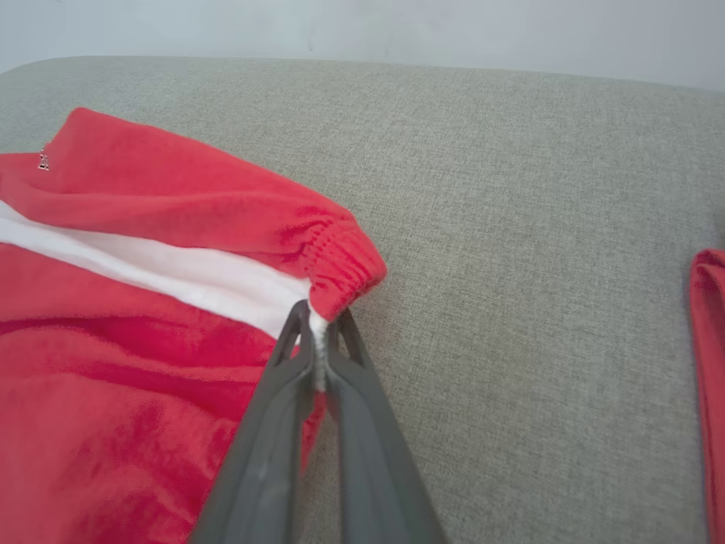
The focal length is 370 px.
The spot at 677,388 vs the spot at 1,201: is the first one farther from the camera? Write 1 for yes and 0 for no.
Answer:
0
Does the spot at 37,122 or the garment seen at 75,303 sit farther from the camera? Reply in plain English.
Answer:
The spot at 37,122 is further away.
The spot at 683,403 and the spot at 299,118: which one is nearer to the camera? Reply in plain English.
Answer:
the spot at 683,403
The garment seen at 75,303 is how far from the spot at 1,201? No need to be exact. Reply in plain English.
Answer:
roughly 10 cm
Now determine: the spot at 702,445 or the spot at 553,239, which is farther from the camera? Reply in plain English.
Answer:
Farther: the spot at 553,239
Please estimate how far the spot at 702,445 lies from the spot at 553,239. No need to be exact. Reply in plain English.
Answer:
Close to 8 cm.
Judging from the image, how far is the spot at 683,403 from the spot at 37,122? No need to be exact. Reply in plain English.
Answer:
43 cm
